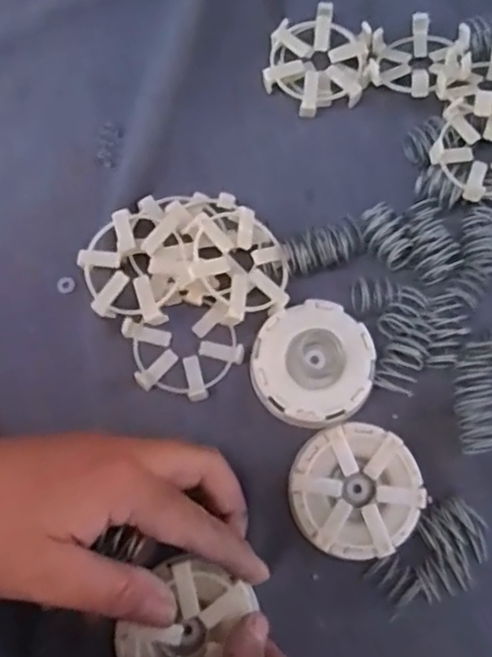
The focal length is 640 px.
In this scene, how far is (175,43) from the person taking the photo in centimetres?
38.9

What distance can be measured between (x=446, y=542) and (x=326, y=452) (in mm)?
73

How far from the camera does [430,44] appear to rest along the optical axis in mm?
395

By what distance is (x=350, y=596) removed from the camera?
0.326m

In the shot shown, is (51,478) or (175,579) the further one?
(175,579)

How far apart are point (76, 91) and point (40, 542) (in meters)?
0.262

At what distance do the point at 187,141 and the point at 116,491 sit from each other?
209 millimetres

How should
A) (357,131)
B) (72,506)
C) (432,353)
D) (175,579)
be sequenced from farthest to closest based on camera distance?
(357,131), (432,353), (175,579), (72,506)

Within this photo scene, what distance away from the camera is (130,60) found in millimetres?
389

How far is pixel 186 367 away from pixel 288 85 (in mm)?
183

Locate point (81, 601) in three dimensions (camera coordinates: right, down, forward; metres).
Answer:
(-0.067, 0.113, 0.279)

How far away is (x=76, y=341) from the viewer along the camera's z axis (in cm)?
36.5

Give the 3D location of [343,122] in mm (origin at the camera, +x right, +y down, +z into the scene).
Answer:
(61, -129, 392)

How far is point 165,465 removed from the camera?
31.0 centimetres

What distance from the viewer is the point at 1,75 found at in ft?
1.315

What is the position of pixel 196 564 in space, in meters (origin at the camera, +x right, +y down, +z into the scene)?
(-0.023, 0.112, 0.315)

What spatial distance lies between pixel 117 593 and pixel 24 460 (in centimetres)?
6.9

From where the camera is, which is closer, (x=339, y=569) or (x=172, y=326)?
(x=339, y=569)

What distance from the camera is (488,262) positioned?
34.6 cm

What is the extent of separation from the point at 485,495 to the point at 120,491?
7.46 inches

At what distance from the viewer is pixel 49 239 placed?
379mm

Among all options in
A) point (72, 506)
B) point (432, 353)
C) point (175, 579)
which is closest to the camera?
point (72, 506)

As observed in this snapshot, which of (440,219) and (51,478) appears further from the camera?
(440,219)
